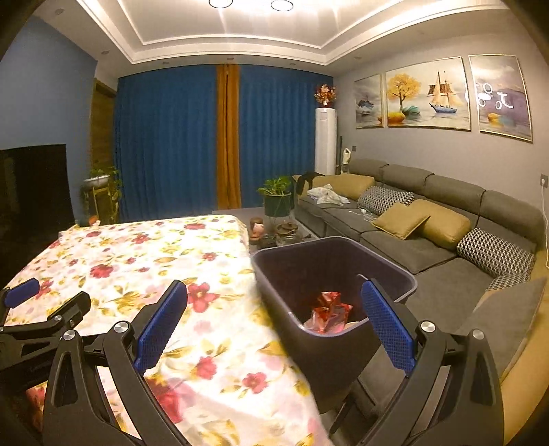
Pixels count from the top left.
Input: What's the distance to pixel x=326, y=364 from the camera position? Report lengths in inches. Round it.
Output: Somewhere near 9 in.
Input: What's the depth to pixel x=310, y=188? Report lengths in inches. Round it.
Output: Maybe 111 in.
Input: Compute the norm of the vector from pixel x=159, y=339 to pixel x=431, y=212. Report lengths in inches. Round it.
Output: Around 74 in.
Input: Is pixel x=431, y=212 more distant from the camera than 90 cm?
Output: yes
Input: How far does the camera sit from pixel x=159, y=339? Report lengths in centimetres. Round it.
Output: Estimated at 7 cm.
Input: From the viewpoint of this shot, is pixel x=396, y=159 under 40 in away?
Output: no
